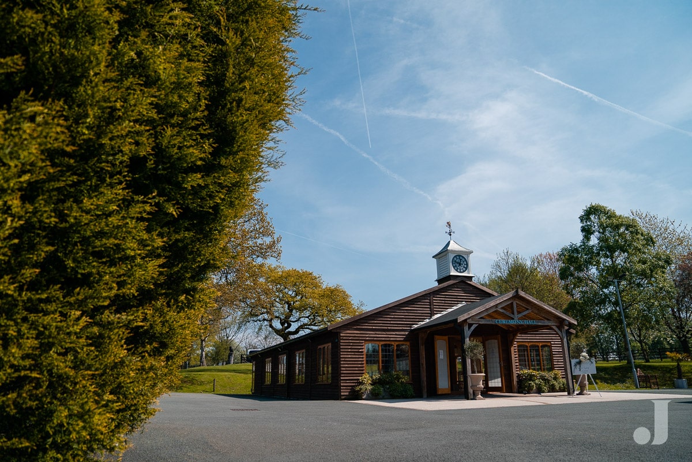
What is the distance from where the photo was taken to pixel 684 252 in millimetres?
37281

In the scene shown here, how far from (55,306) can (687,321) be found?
148 ft

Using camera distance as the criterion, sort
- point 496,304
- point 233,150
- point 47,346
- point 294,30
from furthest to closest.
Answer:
point 496,304
point 294,30
point 233,150
point 47,346

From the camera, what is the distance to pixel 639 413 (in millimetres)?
9289

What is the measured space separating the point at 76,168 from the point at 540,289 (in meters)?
40.9

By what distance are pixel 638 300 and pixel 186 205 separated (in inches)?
1406

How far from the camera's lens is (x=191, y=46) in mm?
5457

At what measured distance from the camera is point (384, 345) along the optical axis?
63.9 feet

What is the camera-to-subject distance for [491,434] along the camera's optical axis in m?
6.97

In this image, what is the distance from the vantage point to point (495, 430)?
7402 mm

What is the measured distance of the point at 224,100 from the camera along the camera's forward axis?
560 cm

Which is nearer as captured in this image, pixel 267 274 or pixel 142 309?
pixel 142 309

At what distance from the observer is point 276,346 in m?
25.4

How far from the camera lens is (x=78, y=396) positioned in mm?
3787

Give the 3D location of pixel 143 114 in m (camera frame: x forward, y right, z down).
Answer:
(4.37, -2.02, -1.17)

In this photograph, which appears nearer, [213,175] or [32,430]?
[32,430]

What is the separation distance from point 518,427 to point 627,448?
2.18 m

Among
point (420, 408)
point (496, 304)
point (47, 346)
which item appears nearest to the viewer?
point (47, 346)

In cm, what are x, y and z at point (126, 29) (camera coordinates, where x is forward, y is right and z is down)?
(470, -236, -216)

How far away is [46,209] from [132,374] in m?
1.84

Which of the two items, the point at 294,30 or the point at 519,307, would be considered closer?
the point at 294,30

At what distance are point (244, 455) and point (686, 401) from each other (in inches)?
479

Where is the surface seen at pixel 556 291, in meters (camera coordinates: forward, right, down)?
(40.91, 19.66, 5.69)
